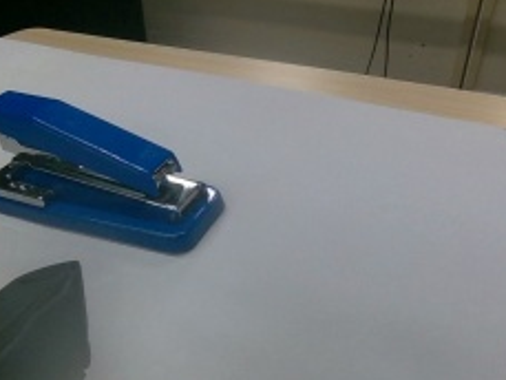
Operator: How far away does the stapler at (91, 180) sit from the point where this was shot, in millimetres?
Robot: About 252mm
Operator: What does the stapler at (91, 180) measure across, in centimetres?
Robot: About 5.7cm
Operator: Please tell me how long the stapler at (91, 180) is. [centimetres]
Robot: About 12.7cm
